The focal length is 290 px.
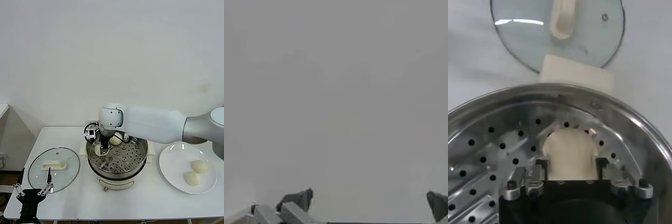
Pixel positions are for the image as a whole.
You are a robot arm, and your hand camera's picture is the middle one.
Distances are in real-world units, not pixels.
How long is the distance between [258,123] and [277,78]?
13.2 centimetres

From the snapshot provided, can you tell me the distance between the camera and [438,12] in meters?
0.70

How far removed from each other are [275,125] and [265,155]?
8.6cm

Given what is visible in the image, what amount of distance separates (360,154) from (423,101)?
204 millimetres

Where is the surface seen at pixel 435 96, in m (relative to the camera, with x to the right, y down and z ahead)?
(0.241, -0.038, 0.687)

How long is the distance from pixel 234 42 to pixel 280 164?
14.31 inches

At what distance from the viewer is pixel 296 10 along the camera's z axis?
0.80 metres

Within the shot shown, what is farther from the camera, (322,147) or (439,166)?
(322,147)

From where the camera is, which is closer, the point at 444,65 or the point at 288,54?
the point at 444,65

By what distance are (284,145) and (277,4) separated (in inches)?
14.91

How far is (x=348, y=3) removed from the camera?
758 millimetres

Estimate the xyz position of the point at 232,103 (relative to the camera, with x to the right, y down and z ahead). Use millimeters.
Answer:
(-286, -23, 833)

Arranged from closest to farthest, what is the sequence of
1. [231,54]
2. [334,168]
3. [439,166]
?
[439,166] → [334,168] → [231,54]

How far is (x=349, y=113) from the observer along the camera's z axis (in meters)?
0.74

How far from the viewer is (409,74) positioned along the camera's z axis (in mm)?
706

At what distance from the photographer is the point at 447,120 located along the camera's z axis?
0.68 m

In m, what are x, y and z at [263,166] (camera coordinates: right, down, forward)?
(-0.197, 0.149, 0.799)

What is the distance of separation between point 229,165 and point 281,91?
25.5 cm

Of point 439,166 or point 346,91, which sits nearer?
point 439,166

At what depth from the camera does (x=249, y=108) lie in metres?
0.82

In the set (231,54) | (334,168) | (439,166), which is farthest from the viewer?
(231,54)

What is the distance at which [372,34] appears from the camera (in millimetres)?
736

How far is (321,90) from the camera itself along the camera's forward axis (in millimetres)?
764
